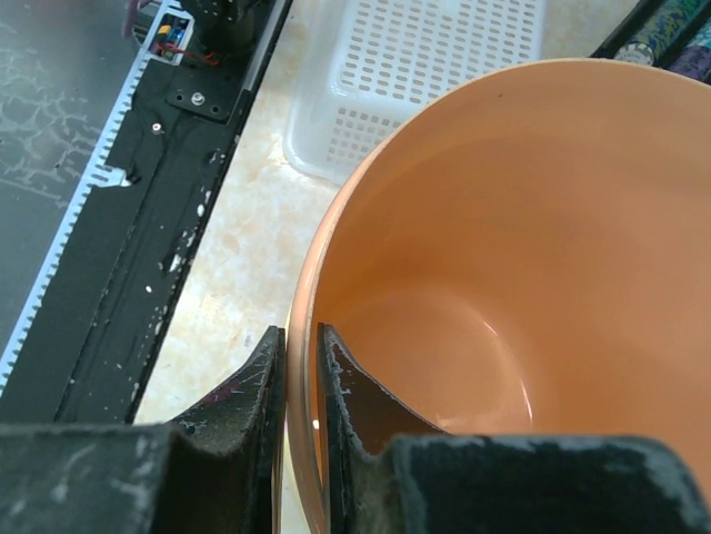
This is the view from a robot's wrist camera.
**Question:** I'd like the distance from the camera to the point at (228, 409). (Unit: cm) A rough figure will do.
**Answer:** 8 cm

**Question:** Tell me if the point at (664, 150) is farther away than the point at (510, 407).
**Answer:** nope

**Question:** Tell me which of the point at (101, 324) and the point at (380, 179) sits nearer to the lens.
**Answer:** the point at (380, 179)

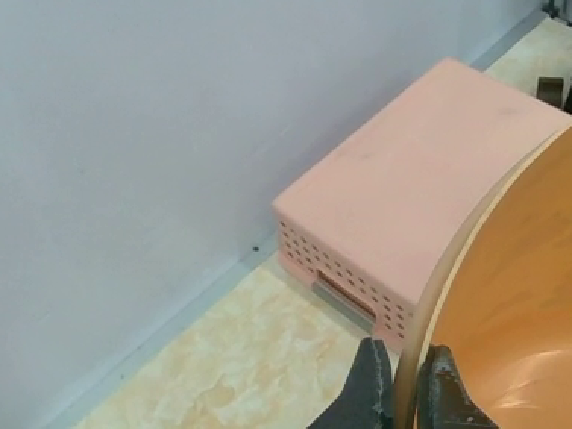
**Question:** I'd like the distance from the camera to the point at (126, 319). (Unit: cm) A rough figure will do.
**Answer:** 65 cm

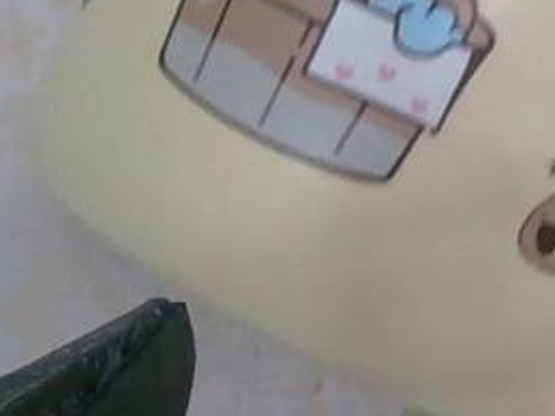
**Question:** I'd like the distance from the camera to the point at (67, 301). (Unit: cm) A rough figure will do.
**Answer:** 38 cm

